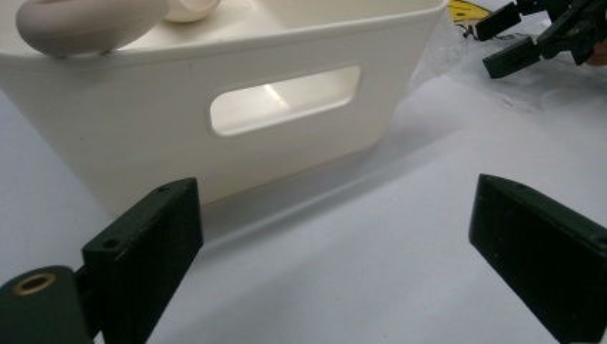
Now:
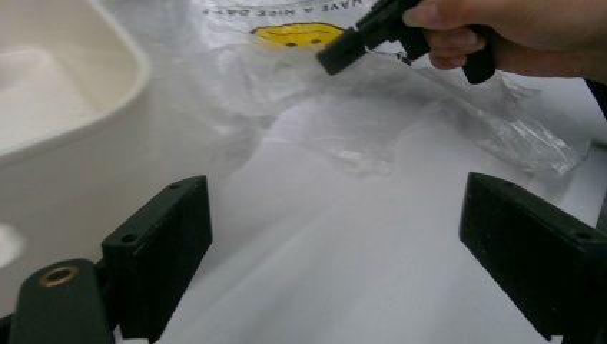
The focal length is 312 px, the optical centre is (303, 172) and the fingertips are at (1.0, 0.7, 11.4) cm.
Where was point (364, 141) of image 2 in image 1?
[519, 91]
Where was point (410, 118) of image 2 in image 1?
[557, 83]
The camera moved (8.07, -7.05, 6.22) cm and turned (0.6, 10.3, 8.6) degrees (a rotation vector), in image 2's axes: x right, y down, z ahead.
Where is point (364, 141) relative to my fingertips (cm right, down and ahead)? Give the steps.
Match in image 1: (519, 91)
Lens distortion: small
Corrected for the turn = (519, 91) rotated by (-0.6, -10.3, -8.6) degrees = (432, 78)
Parallax in x = 432 - 364 = 68 px
Pixels from centre = 432 - 303 = 129 px
Depth = (focal length * move right - pixels from centre * move ahead) / parallax = (312 * 8.07 - 129 * 6.22) / 68 = (2517.84 - 802.38) / 68 = 1715.46 / 68 = 25.2 cm
Right of the camera = (x - centre x) * depth / focal length = (364 - 303) * 25.2 / 312 = 4.9 cm
Down from the camera = (y - centre y) * depth / focal length = (141 - 172) * 25.2 / 312 = -2.5 cm
Offset = (right, down, depth) - fingertips = (4.9, -2.5, 25.2) - (1.0, 0.7, 11.4) = (3.9, -3.2, 13.8) cm
Is that point where the fingertips would close? no
